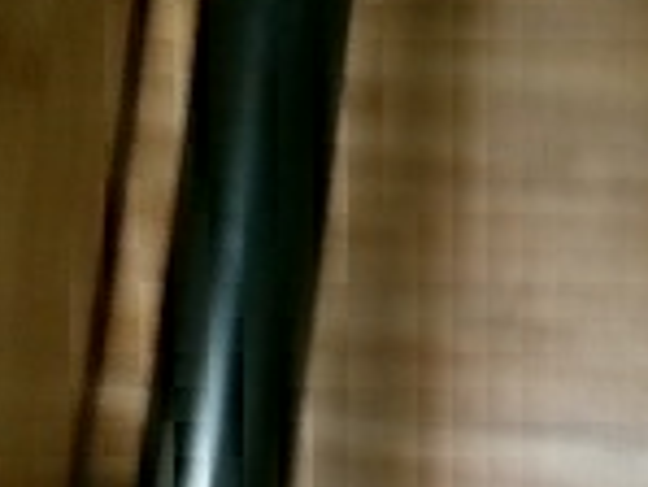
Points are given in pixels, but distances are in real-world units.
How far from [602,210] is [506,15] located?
0.04 metres

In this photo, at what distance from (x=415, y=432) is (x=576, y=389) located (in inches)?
1.23

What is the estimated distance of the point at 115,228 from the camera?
26.9 centimetres

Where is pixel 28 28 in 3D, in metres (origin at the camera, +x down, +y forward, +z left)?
(-0.036, 0.239, 0.048)

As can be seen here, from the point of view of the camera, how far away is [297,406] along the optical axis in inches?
7.50

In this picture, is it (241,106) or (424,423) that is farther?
(424,423)

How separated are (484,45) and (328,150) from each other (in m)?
0.07

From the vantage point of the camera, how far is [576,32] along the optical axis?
0.25m

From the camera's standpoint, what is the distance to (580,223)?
0.804ft

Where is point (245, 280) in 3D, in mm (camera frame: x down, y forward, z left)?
(5, 190, 11)

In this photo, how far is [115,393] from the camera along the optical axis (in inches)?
10.36

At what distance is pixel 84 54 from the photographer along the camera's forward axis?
25.6 cm

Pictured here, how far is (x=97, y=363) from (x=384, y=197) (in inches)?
2.47

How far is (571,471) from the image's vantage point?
9.41 inches

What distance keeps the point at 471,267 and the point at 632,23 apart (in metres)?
0.06

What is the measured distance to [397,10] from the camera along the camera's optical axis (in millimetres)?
261

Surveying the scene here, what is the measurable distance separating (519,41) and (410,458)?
0.08 metres

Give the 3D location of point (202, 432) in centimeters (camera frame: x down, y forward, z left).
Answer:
(2.6, 18.7, 1.6)

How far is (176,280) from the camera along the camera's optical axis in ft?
0.64

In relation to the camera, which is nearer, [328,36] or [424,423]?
[328,36]
